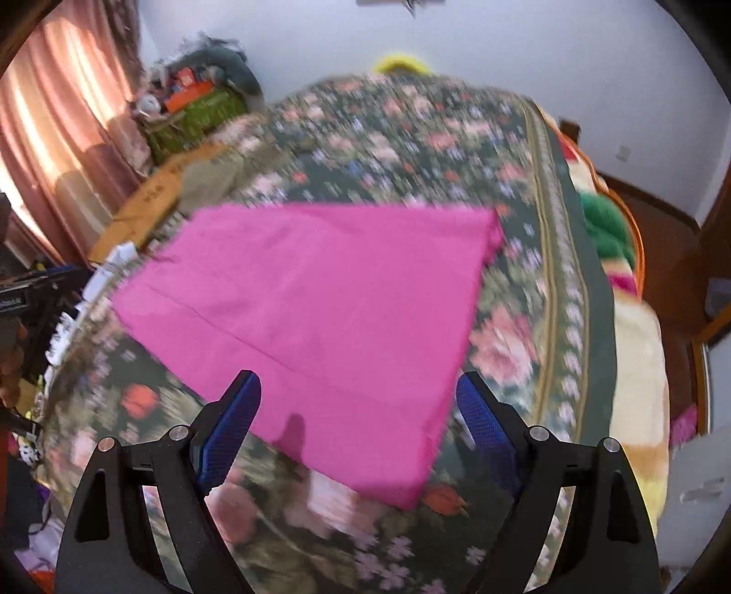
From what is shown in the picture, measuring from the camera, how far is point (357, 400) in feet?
0.545

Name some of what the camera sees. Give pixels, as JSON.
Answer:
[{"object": "cream blanket", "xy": [635, 357]}]

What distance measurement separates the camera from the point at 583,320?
15.9 centimetres

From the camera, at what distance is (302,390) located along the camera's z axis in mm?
165

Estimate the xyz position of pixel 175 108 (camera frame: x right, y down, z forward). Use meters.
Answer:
(-1.003, -1.077, 1.031)

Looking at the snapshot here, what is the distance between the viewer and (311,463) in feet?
0.440

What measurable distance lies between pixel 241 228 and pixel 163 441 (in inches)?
10.84

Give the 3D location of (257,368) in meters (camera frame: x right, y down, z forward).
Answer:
(-0.064, 0.042, 0.171)

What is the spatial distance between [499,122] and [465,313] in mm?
424

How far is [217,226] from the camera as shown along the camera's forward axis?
296mm

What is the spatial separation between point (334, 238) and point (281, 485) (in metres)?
0.214

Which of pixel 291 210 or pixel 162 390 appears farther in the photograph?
pixel 291 210

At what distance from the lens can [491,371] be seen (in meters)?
0.169

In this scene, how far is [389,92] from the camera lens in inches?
21.64

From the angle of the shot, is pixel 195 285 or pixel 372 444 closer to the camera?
pixel 372 444

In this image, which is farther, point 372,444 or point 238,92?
point 238,92

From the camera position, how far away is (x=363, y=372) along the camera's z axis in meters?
0.180

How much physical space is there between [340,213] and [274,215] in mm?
76
